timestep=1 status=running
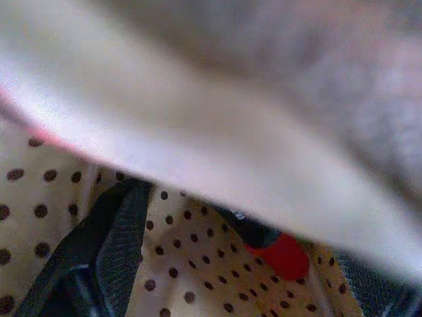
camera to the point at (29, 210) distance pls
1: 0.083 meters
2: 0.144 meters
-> 1
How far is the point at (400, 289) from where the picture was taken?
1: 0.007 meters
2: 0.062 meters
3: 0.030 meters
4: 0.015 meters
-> 2
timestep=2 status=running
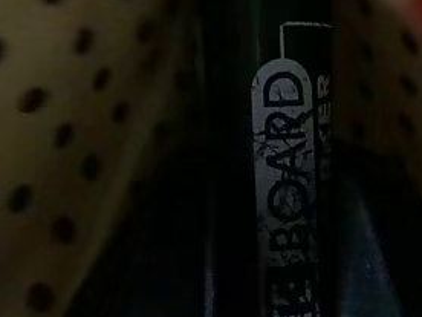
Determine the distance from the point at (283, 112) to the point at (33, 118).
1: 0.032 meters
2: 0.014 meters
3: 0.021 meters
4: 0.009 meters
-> 1
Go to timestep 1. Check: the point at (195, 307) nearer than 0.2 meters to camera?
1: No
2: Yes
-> 2
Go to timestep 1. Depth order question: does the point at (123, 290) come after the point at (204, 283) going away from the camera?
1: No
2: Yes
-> 1
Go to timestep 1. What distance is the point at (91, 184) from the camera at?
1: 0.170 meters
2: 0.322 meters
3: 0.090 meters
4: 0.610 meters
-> 3
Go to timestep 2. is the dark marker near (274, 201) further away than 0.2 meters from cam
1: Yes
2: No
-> 2
